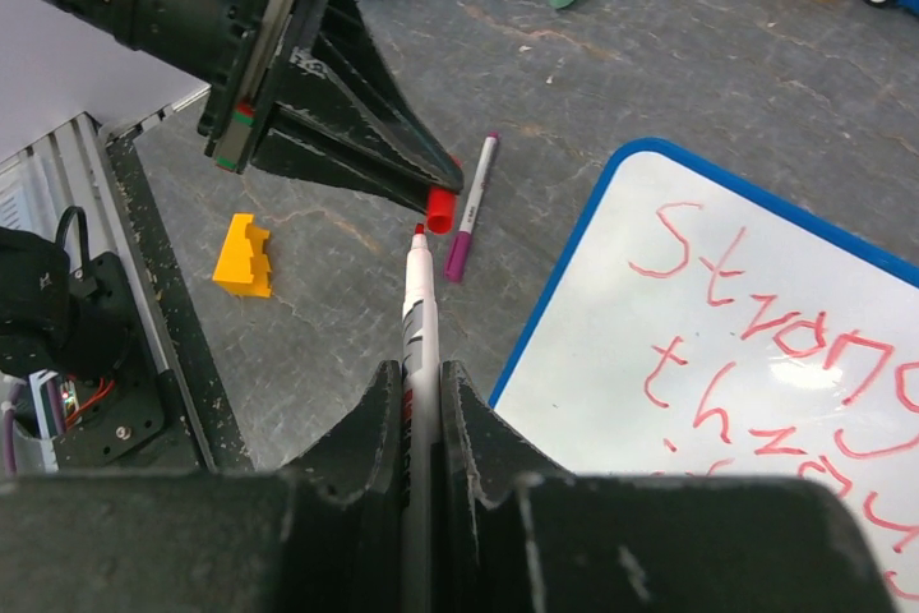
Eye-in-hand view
[request] From the camera, how far is the white marker at (419, 307)?
[reply] roughly 15 centimeters
[request] How wide do my fingers need to spread to hold the yellow brick at (244, 256)?
[reply] roughly 4 centimeters
[request] What's your best estimate of how long the yellow brick at (244, 256) is?
[reply] roughly 7 centimeters
[request] Work out how far the purple marker at (470, 211) is from the camera's viewpoint.
[reply] roughly 45 centimeters
